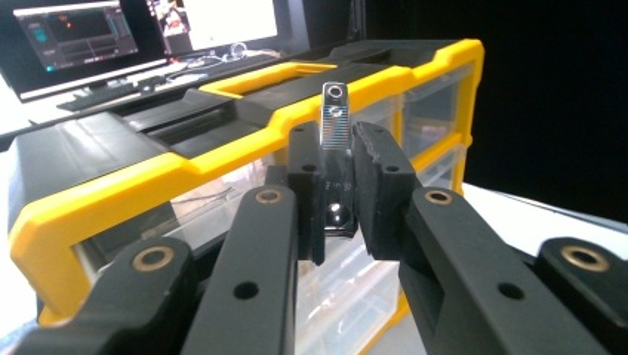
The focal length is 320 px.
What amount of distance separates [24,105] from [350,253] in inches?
61.85

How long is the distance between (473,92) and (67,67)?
1595 mm

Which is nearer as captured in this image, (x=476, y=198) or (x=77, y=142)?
(x=77, y=142)

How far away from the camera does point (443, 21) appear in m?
1.029

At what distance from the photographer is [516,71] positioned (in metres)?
0.920

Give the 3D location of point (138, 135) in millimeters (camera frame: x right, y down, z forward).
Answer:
(-106, -26, 194)

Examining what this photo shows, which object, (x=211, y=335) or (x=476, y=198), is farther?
(x=476, y=198)

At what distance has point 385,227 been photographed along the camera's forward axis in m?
0.090

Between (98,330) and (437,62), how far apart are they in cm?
31.3

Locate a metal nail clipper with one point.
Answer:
[335, 148]

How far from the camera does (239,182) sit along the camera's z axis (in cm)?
17.6

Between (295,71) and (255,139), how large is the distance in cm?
18.5

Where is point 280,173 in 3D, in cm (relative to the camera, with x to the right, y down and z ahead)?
(-1.0, -0.1, 9.8)

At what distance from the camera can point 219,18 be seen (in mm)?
1597

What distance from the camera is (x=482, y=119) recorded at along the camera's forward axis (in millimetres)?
1051

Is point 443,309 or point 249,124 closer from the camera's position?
point 443,309

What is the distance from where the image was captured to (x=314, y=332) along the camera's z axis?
0.918ft

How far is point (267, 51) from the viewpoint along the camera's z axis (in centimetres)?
170.7
